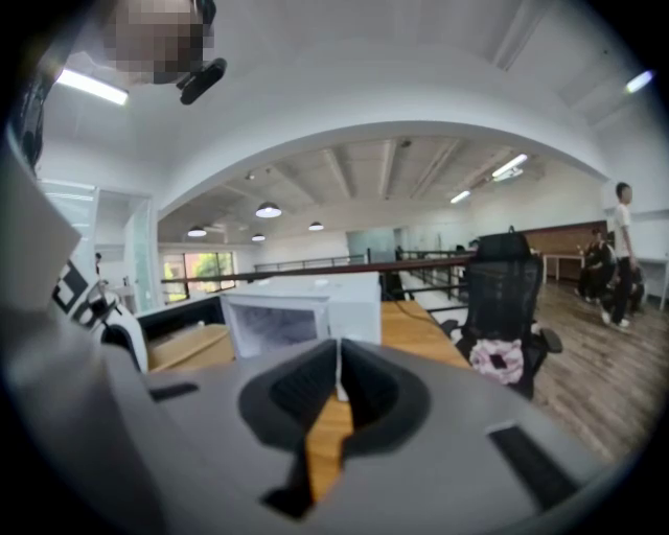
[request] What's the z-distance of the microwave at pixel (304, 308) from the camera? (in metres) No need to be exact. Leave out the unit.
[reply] 0.3
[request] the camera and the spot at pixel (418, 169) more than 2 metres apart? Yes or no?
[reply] Yes
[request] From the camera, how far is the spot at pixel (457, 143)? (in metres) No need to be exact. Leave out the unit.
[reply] 2.4
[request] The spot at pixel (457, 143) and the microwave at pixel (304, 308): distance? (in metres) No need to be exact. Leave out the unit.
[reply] 4.2
